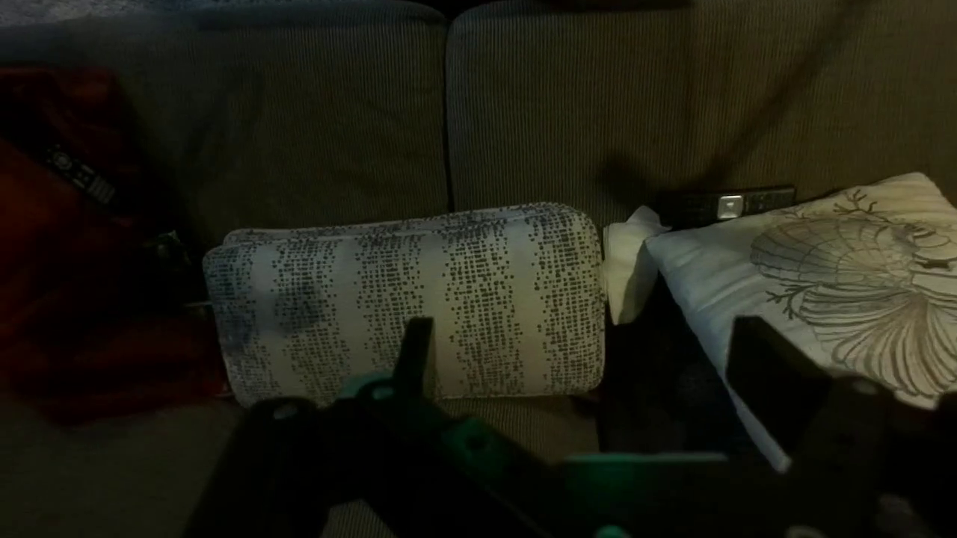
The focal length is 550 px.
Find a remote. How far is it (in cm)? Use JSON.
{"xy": [754, 202], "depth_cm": 81.9}
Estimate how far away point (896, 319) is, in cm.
58.5
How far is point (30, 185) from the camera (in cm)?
82.3
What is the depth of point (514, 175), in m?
0.842
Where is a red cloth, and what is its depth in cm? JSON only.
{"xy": [97, 247], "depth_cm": 88.3}
